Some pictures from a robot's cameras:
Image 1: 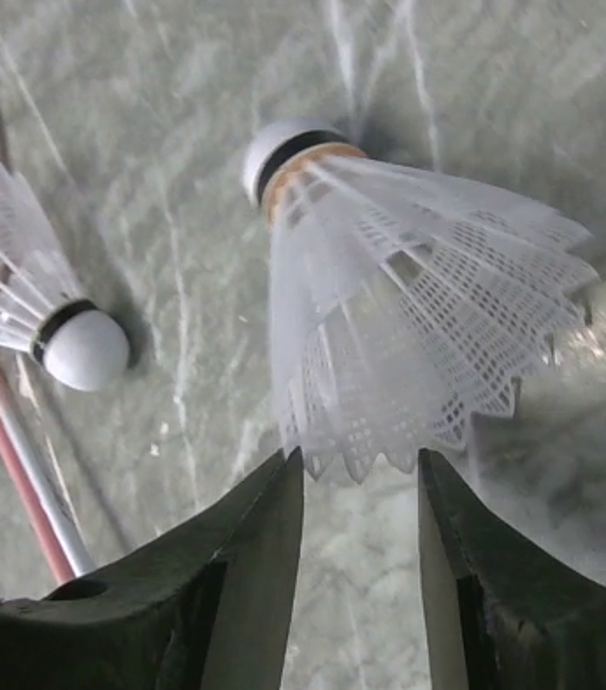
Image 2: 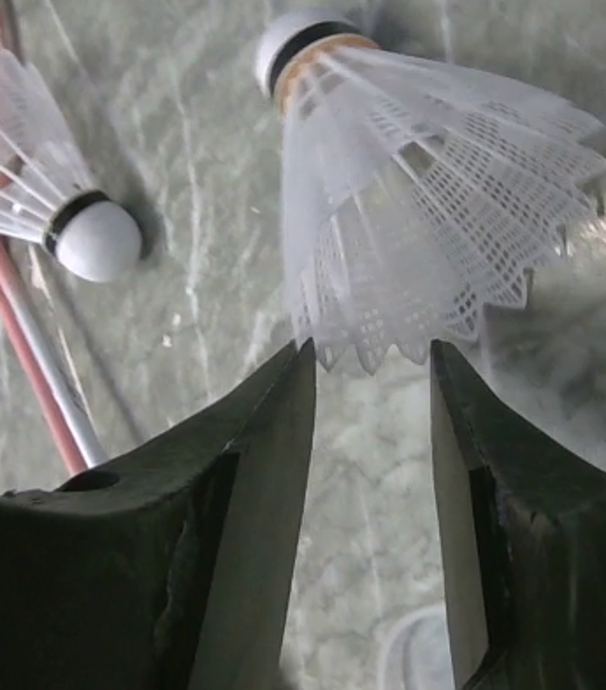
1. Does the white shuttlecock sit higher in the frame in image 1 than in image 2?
no
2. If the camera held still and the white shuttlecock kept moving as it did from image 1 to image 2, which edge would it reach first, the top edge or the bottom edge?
the top edge
